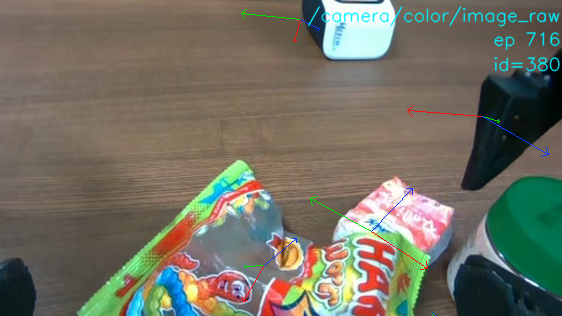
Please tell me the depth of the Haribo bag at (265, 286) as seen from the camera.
20.4 cm.

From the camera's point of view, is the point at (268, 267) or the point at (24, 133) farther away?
The point at (24, 133).

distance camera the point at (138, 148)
33.6 cm.

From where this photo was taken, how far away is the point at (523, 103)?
23.2 cm.

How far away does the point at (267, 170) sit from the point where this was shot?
34.3 cm.

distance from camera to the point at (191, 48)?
46.8 cm.

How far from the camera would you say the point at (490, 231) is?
24.1 cm.

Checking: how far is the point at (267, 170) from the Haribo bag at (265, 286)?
14.8 cm.

